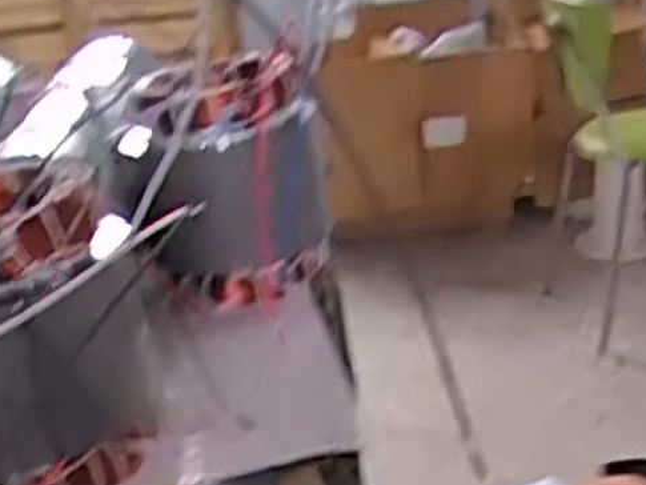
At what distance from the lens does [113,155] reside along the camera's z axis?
0.830 m

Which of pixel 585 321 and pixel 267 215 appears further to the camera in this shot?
pixel 585 321

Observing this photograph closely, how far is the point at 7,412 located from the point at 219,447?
0.147 m

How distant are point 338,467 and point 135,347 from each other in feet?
0.497

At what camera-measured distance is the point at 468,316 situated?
9.409ft

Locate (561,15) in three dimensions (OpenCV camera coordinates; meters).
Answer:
(0.613, -0.584, 2.667)

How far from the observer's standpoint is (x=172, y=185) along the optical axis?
82.7 centimetres

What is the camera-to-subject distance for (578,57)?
9.133ft

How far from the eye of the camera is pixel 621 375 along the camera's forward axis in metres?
2.634

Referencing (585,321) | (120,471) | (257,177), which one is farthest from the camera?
(585,321)

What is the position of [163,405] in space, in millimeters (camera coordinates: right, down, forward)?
(-104, 106, 667)

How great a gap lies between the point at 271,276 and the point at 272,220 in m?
0.047

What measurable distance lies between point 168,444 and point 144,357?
0.190 ft

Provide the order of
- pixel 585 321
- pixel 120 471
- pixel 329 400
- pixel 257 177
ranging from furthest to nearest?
pixel 585 321, pixel 257 177, pixel 329 400, pixel 120 471

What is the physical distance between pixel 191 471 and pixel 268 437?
0.057 m

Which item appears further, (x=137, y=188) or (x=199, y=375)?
(x=137, y=188)

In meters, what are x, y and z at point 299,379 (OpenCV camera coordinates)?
(-0.017, 0.094, 0.706)

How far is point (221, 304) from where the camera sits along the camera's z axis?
86.4cm

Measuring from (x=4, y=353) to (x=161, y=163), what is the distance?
0.289 meters

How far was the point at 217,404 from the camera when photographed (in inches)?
26.84

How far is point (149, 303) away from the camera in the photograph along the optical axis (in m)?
0.676

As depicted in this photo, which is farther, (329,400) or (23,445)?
(329,400)

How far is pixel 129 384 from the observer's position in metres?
0.660
